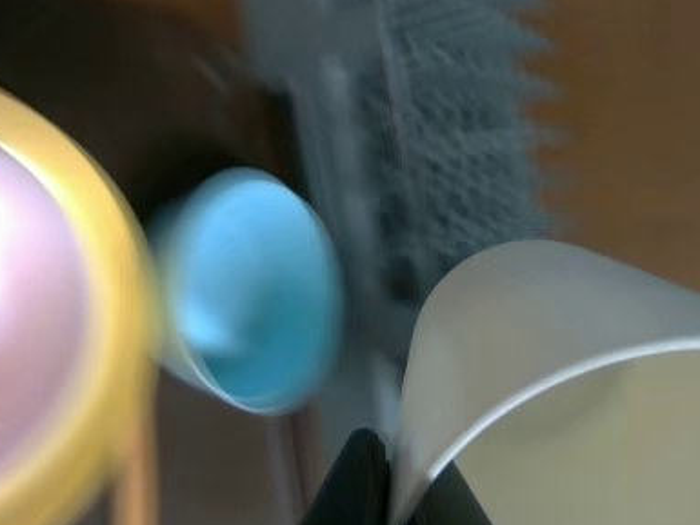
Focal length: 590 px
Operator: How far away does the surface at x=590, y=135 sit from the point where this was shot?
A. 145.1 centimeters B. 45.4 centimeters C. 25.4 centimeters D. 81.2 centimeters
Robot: D. 81.2 centimeters
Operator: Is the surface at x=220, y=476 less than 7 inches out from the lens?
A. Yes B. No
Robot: B. No
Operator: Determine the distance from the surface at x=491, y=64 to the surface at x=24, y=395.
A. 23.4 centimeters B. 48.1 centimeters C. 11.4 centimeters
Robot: B. 48.1 centimeters
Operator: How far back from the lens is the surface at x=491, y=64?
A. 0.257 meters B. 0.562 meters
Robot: B. 0.562 meters
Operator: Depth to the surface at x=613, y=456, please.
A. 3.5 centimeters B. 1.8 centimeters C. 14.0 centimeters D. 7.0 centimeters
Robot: C. 14.0 centimeters
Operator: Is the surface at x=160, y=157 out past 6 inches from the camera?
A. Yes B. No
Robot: A. Yes
